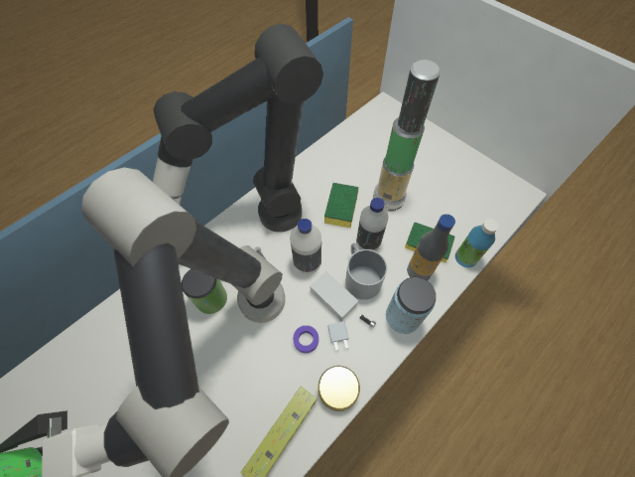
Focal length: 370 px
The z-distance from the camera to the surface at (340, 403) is 731 millimetres.
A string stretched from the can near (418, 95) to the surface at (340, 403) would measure 602 millimetres.
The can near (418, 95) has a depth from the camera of 680 millimetres.
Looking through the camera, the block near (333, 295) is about 841 millimetres away.
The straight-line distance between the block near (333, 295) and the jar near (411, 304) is 192 millimetres.
